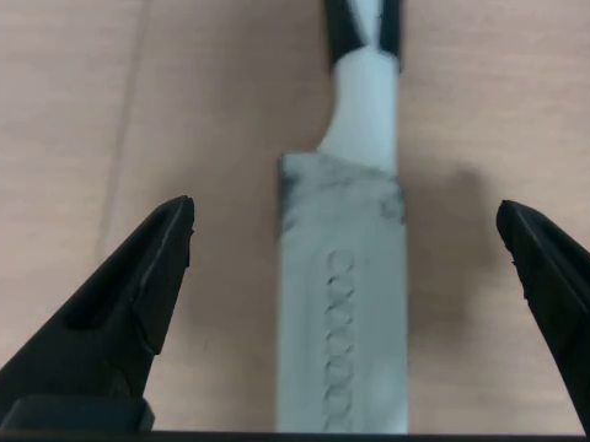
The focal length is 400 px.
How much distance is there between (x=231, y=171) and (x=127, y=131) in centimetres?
5.0

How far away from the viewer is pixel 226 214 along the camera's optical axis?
16.9 cm

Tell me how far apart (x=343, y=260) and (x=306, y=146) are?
5.6 cm

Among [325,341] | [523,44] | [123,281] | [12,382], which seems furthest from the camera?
[523,44]

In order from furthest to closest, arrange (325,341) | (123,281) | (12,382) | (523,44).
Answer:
1. (523,44)
2. (325,341)
3. (123,281)
4. (12,382)

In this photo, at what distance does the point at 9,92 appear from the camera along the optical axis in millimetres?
185

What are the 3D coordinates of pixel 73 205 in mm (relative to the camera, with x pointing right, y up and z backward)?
(-92, 6, -172)

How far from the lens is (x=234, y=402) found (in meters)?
0.15

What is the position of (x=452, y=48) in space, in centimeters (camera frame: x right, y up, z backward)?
(7.4, 8.1, -18.3)

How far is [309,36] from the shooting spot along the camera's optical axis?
0.617 feet

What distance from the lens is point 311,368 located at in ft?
0.46

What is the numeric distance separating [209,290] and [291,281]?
3.6 centimetres

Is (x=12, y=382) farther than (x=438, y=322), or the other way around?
(x=438, y=322)

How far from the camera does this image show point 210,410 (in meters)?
0.15

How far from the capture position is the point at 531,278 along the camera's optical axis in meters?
0.10

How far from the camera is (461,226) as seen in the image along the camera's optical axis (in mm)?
164

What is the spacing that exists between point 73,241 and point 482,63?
19.5cm

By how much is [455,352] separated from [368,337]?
4.1cm

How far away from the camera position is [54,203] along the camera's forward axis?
0.17 meters

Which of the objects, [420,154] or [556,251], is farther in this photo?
[420,154]

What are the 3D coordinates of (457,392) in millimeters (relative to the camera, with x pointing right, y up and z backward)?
(62, -65, -149)

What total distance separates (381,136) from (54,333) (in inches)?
4.96

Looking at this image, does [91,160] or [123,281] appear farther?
[91,160]
